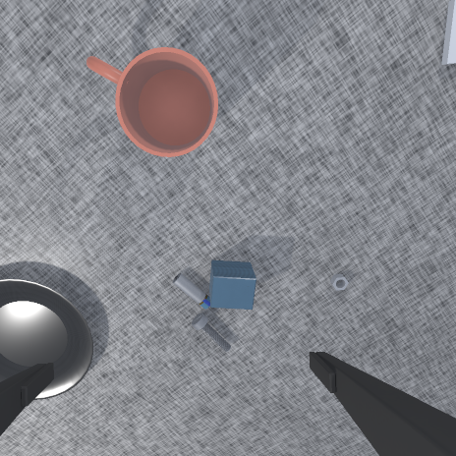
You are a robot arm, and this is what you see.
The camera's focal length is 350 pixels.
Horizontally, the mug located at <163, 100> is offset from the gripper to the left.
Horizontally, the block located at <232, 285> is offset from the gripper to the right.
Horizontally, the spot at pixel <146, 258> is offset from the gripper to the left.
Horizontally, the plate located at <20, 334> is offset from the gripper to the left.
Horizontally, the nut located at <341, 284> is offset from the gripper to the right.
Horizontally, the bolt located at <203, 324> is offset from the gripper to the right.
